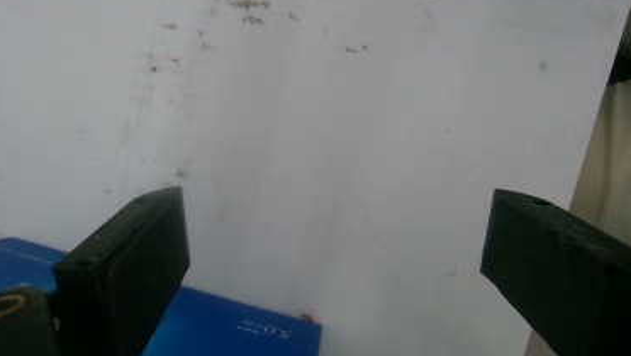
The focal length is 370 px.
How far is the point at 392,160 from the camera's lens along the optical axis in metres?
0.25

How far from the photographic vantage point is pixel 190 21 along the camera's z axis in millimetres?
252

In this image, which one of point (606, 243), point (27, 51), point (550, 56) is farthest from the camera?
point (27, 51)

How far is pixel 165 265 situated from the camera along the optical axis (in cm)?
8.3

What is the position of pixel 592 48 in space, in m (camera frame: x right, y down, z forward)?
(0.174, -0.082, 0.240)

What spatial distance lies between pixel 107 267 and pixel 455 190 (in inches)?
8.87

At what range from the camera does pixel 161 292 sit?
81 millimetres

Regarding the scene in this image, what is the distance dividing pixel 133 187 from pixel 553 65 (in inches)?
11.62

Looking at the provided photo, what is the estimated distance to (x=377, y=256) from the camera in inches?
9.91

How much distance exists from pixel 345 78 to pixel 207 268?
16.3cm

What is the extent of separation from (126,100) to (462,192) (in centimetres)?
24.1

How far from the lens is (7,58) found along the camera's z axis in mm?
263

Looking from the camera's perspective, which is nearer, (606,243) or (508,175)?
(606,243)

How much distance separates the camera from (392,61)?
9.67 inches

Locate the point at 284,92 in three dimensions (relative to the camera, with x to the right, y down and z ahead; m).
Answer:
(-0.022, -0.058, 0.250)

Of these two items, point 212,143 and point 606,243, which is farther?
point 212,143

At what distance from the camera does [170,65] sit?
25.5 centimetres

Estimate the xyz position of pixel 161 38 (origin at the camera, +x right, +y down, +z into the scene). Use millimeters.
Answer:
(-108, -98, 254)

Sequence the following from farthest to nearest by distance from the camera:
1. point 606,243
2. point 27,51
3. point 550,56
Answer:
point 27,51
point 550,56
point 606,243

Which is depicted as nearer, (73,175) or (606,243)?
(606,243)

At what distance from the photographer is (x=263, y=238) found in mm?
256

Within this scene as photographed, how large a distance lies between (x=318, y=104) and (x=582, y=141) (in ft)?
0.56

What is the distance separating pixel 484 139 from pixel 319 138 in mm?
107
